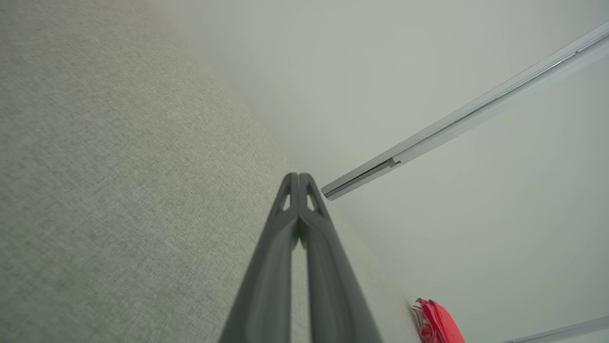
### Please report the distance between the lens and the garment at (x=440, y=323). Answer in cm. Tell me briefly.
Roughly 48.0 centimeters.

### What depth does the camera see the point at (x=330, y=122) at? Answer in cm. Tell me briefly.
Depth: 70.9 centimeters.

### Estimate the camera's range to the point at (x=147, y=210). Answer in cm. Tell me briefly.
It's roughly 17.5 centimeters from the lens.

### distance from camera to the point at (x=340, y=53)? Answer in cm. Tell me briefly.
Roughly 62.3 centimeters from the viewpoint.

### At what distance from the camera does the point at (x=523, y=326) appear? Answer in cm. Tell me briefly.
Maybe 95.0 centimeters.

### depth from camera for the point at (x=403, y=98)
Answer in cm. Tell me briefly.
Depth: 64.9 centimeters.

